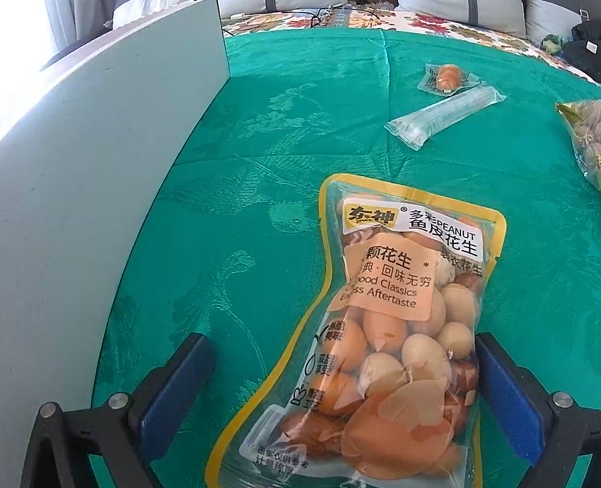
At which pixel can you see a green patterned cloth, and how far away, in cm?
(256, 188), 17.1 cm

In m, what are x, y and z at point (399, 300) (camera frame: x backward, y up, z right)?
(-0.093, -0.019, 0.032)

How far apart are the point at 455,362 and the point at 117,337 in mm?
147

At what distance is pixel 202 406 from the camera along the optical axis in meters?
0.102

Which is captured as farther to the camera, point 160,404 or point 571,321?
point 571,321

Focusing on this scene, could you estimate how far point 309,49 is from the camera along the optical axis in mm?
325

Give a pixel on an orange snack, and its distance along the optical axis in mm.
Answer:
(445, 77), 223 mm

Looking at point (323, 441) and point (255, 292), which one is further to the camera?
point (255, 292)

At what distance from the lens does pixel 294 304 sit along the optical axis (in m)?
0.125

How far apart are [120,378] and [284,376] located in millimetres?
79

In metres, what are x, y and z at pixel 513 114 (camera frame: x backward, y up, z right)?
(-0.209, 0.125, 0.196)

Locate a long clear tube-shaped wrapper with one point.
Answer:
[445,115]

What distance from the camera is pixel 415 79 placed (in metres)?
0.250

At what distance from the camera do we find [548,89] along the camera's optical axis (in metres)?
0.254

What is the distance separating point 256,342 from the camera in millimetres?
117

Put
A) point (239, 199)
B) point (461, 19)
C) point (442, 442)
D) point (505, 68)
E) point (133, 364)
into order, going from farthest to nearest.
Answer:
point (461, 19) > point (505, 68) > point (239, 199) > point (133, 364) > point (442, 442)

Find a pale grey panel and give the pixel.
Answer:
(68, 207)

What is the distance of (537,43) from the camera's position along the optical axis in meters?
0.696

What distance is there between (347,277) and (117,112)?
144mm

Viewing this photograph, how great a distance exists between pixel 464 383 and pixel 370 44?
0.403 metres

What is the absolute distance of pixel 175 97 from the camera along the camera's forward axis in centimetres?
18.7
